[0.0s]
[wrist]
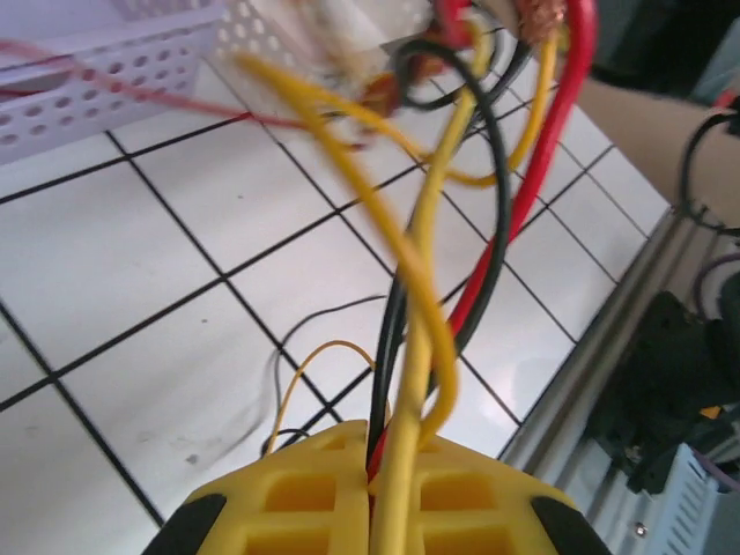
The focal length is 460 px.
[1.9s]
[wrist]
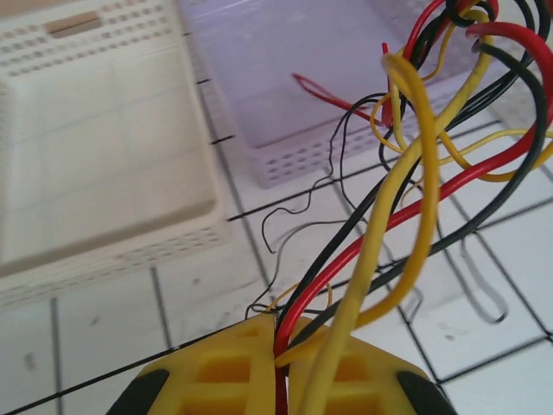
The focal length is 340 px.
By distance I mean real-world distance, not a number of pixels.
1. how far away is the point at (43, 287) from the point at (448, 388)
Around 13 inches.
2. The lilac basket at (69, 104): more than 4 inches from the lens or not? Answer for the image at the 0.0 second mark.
yes
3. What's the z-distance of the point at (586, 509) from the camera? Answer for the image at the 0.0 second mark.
12 inches.
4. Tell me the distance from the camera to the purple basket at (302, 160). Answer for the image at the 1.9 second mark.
13 inches or so.
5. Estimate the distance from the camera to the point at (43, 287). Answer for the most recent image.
11 inches from the camera.
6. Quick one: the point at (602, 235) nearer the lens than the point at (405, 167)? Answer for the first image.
no
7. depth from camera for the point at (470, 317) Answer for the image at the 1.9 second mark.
Estimated at 11 inches.
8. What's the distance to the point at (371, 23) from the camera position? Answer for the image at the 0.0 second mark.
18 inches, roughly.
